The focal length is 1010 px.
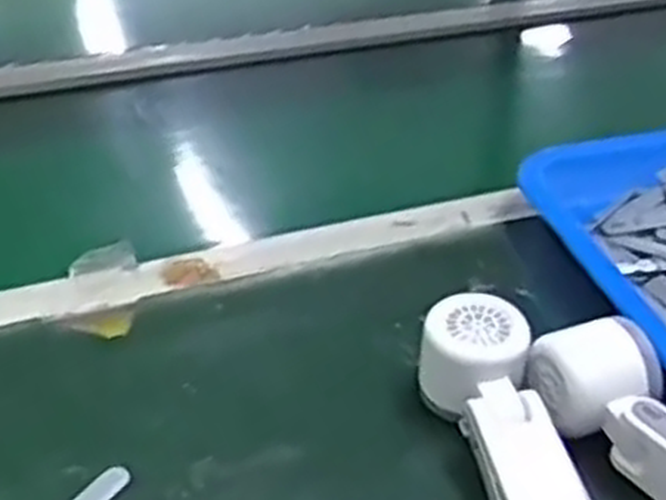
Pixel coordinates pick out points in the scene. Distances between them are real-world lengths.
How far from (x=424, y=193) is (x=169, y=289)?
46.27 inches

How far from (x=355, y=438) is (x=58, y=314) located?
0.697 feet

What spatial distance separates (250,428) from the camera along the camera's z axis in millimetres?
553

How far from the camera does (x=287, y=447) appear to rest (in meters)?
0.545

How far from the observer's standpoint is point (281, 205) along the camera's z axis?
1892mm

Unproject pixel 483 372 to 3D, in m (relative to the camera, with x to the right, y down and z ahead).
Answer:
(0.080, 0.065, 0.536)

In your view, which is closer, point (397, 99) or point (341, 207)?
point (397, 99)

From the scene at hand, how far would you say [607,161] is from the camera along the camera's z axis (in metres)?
0.742

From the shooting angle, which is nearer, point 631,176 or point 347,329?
point 347,329

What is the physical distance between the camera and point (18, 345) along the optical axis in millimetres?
611

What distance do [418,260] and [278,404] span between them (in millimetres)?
174

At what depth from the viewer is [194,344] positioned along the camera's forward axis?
0.606 meters

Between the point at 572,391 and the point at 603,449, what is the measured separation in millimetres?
35

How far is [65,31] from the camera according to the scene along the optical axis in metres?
1.336

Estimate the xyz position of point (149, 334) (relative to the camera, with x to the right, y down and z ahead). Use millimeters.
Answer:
(-112, 52, 620)

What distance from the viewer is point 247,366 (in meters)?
0.587

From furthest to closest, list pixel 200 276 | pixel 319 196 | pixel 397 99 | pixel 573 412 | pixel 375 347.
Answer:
pixel 319 196
pixel 397 99
pixel 200 276
pixel 375 347
pixel 573 412

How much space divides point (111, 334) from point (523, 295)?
26.6 cm

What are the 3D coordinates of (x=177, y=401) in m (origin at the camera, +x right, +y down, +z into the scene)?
(-0.088, 0.086, 0.570)

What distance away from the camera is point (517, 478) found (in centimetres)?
49.2

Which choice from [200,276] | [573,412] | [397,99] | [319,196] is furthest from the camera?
[319,196]

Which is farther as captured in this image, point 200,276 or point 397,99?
point 397,99

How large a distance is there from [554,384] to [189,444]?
20.1 cm
